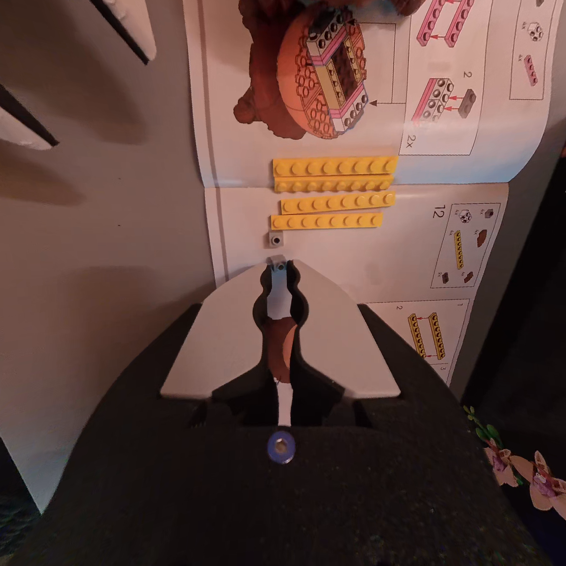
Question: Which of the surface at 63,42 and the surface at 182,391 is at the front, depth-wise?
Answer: surface at 182,391

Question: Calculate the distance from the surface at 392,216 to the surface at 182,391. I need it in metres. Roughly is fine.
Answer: 0.14

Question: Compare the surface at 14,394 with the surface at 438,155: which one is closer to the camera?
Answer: surface at 438,155

